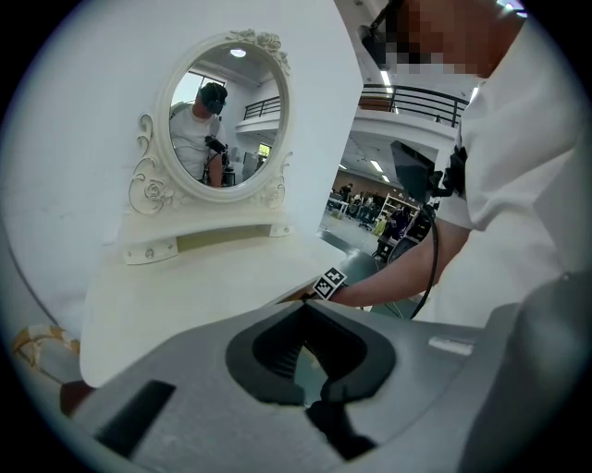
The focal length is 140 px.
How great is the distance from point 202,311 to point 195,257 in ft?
0.694

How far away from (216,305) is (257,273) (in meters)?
0.170

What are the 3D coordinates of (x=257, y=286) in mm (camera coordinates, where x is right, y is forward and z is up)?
(-125, 402, -155)

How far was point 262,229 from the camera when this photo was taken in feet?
2.264

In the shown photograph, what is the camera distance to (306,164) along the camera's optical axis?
80.9 cm

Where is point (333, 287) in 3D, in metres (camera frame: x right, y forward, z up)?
(0.103, 0.390, -0.153)

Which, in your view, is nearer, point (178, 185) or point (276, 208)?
point (178, 185)

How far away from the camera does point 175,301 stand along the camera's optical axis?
256mm

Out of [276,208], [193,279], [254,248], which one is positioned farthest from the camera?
[276,208]

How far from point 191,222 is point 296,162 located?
1.981 feet

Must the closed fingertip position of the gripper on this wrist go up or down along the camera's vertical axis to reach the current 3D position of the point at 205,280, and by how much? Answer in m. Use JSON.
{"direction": "down", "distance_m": 0.075}

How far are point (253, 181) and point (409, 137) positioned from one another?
3378 millimetres

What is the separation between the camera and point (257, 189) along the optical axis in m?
0.612

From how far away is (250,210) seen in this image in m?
0.647

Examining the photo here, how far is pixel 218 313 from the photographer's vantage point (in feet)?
0.930

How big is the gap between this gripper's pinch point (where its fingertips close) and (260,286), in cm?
33.8

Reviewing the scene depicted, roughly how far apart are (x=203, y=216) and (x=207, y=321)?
388 millimetres

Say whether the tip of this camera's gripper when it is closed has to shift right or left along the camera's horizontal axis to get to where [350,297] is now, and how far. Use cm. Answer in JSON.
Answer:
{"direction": "right", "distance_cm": 13.8}

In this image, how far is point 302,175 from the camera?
0.812 m

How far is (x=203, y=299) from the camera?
0.297m

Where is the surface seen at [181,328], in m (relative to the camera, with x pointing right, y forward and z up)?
(-0.251, 0.214, -0.199)

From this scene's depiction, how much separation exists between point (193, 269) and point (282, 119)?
711mm

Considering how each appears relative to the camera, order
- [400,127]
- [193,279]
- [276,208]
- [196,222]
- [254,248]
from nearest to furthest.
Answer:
1. [193,279]
2. [196,222]
3. [254,248]
4. [276,208]
5. [400,127]

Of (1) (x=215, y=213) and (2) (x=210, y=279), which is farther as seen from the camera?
(1) (x=215, y=213)

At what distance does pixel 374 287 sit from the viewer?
12.92 inches

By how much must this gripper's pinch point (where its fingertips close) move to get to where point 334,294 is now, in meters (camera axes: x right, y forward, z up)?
(0.100, 0.287, -0.123)

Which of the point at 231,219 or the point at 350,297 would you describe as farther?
the point at 231,219
